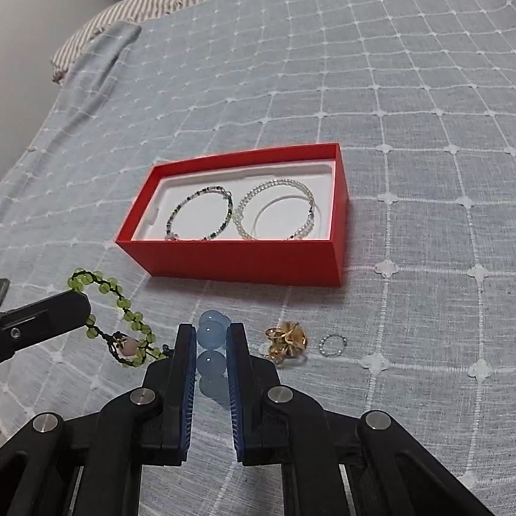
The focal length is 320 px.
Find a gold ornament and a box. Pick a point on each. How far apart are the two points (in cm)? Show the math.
Gold ornament: pixel (287, 338), depth ≈ 20.2 cm
Box: pixel (238, 259), depth ≈ 22.4 cm
Gap across the image ≈ 6.1 cm
Depth gap = 22.4 - 20.2 = 2.2 cm
Total distance = sqrt(gap across the image^2 + depth gap^2) = sqrt(6.1^2 + 2.2^2) = 6.5 cm
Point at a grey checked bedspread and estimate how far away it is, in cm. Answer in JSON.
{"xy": [456, 161], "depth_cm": 22.4}
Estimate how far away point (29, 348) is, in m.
0.315
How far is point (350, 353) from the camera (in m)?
0.181
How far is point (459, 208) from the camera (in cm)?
19.9
